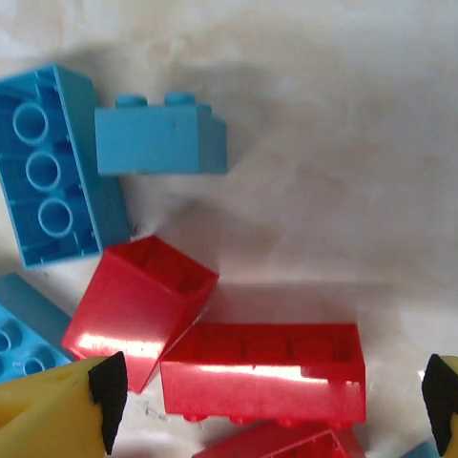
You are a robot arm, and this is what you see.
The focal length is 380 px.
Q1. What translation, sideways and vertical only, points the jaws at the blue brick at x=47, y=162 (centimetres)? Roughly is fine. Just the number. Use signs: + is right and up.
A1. -8, 4

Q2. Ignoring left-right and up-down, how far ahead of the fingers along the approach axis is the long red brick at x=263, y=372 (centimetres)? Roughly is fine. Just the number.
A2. 2

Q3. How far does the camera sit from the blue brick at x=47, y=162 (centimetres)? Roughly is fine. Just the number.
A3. 13

